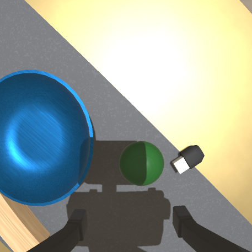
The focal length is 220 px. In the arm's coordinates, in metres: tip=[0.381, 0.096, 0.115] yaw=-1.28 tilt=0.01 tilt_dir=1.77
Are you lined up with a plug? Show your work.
Plug: at (188, 158)
Going straight down, the gripper lands at: (129, 182)
Offset right in the picture ≈ 0.058 m
Offset up in the picture ≈ 0.017 m
Picture right, in the arm's axes = (cos(yaw), sin(yaw)) = (cos(-1.28), sin(-1.28)) = (0.287, -0.958)
Picture up, in the arm's axes = (-sin(yaw), cos(yaw)) = (0.958, 0.287)
Move = offset right × picture right + offset up × picture up = 0.058 × (0.287, -0.958) + 0.017 × (0.958, 0.287) = (0.033, -0.051) m
Goal = tip + move = (0.381, 0.096) + (0.033, -0.051) = (0.414, 0.045) m
Distance to move = √(0.033² + (-0.051)²) = 0.061 m
Lined up (within 0.02 m)? 0.061 ≥ 0.02, so no
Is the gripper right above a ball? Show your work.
Ball: at (141, 163)
Going straight down, the gripper lands at: (129, 182)
Offset right in the picture ≈ 0.011 m
Offset up in the picture ≈ 0.020 m
Picture right, in the arm's axes = (cos(yaw), sin(yaw)) = (cos(-1.28), sin(-1.28)) = (0.287, -0.958)
Picture up, in the arm's axes = (-sin(yaw), cos(yaw)) = (0.958, 0.287)
Move = offset right × picture right + offset up × picture up = 0.011 × (0.287, -0.958) + 0.020 × (0.958, 0.287) = (0.022, -0.005) m
Goal = tip + move = (0.381, 0.096) + (0.022, -0.005) = (0.403, 0.091) m
Distance to move = √(0.022² + (-0.005)²) = 0.023 m
Lined up (within 0.02 m)? 0.023 ≥ 0.02, so no
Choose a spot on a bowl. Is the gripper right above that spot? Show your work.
Bowl: at (33, 138)
Going straight down, the gripper lands at: (129, 182)
Offset right in the picture ≈ -0.102 m
Offset up in the picture ≈ 0.040 m
Picture right, in the arm's axes = (cos(yaw), sin(yaw)) = (cos(-1.28), sin(-1.28)) = (0.287, -0.958)
Picture up, in the arm's axes = (-sin(yaw), cos(yaw)) = (0.958, 0.287)
Move = offset right × picture right + offset up × picture up = -0.102 × (0.287, -0.958) + 0.040 × (0.958, 0.287) = (0.009, 0.109) m
Goal = tip + move = (0.381, 0.096) + (0.009, 0.109) = (0.390, 0.205) m
Distance to move = √(0.009² + 0.109²) = 0.109 m
Lined up (within 0.02 m)? 0.109 ≥ 0.02, so no
